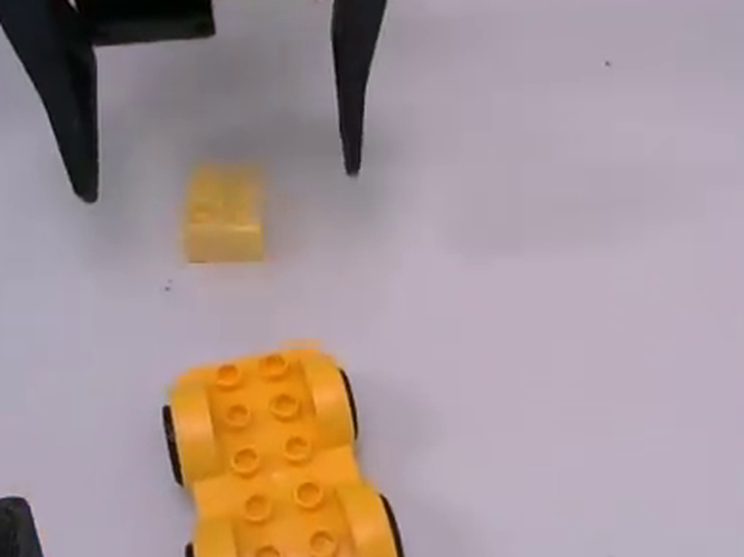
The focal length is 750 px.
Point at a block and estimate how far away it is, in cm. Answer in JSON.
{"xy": [224, 233], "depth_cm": 30.7}
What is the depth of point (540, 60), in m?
0.438
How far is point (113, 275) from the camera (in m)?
0.305
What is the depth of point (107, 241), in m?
0.316
